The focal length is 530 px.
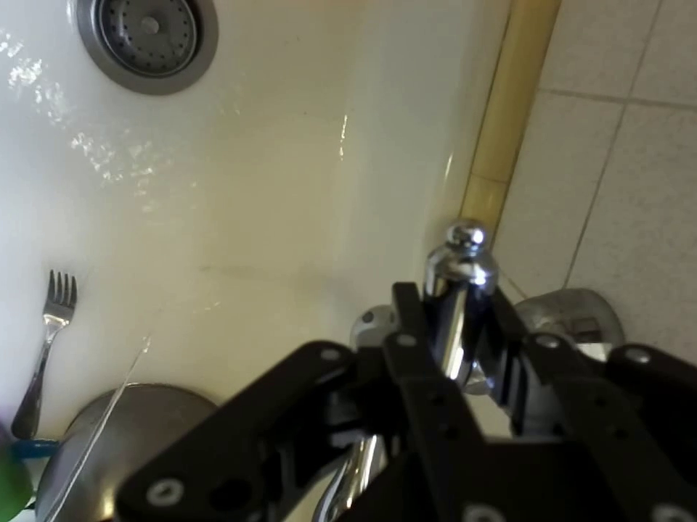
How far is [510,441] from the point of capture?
0.097m

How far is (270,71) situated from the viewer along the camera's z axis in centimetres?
50.0

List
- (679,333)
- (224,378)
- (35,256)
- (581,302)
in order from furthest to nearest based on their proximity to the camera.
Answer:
(224,378) > (35,256) > (581,302) > (679,333)

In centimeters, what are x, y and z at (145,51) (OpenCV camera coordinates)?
(-18.2, -18.8, 48.1)

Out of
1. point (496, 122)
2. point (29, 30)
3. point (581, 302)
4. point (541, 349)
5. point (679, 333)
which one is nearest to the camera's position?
point (541, 349)

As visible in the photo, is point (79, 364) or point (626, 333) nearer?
point (626, 333)

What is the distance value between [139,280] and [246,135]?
0.629 feet

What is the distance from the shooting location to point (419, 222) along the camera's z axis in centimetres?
46.5

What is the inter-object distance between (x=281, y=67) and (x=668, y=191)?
38.0 centimetres

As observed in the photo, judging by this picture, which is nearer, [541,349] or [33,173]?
[541,349]

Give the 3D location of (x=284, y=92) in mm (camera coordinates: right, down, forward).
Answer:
(-61, -161, 508)

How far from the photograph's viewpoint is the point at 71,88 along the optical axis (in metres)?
0.485

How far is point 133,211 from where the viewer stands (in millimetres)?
532

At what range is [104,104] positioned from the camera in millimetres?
493

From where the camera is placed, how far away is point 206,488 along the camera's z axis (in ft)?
0.270

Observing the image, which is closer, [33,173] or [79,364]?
[33,173]

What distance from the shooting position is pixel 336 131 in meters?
0.527

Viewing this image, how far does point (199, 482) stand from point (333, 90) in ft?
1.551

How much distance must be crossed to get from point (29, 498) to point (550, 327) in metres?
0.648

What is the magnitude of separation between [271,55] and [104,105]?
162 millimetres

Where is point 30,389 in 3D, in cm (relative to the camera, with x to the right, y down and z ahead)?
(-35.0, 14.2, 58.7)

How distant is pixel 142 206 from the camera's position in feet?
1.745

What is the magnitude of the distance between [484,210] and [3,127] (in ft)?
1.424
